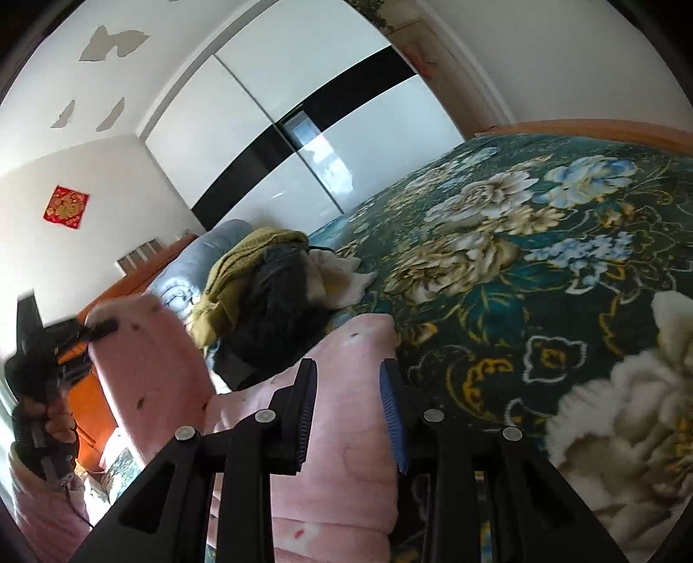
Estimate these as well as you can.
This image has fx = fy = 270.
What's the camera depth reading for the white sliding wardrobe @ (x=241, y=143)? Roughly is fine. Write numbers in words.
one hundred sixty-two centimetres
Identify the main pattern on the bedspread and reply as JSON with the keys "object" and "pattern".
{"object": "bedspread", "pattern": "floral"}
does the dark teal floral bedspread @ (x=542, y=242) sit closer to the lens than the pink fleece garment @ (x=338, y=433) does
True or false?
false
How far from the camera would you say the olive knit garment @ (x=241, y=268) is? Roughly is fine. Write numbers in words.
forty-three centimetres
Between the olive knit garment @ (x=241, y=268) and the dark teal floral bedspread @ (x=542, y=242), what's the distance? Roughly is fine. Write numbers in words.
forty-five centimetres
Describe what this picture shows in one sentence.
A tilted view of a bedroom shows a pink garment being handled with grippers on a dark floral bedspread, with a pile of clothes and a white and black wardrobe behind it.
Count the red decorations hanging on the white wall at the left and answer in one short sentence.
There is one red decoration on the wall.
